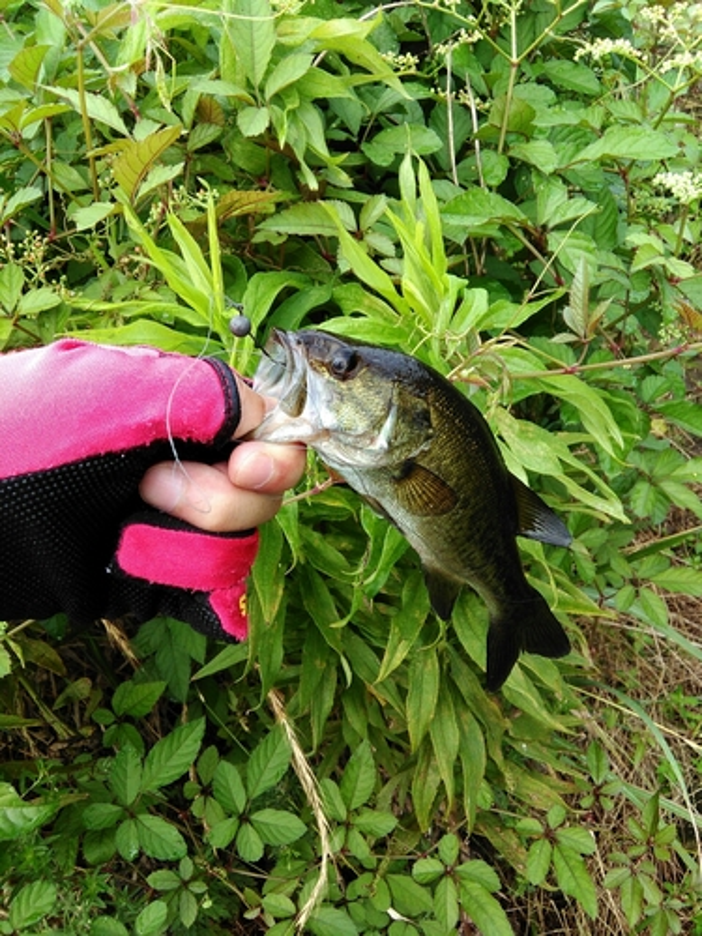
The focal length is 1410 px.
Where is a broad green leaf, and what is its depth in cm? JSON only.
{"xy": [629, 145], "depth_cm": 68.7}
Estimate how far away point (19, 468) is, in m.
0.478
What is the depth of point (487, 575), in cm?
55.2
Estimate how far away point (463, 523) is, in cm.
52.0
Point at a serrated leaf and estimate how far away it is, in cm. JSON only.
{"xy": [92, 107], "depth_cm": 63.3}
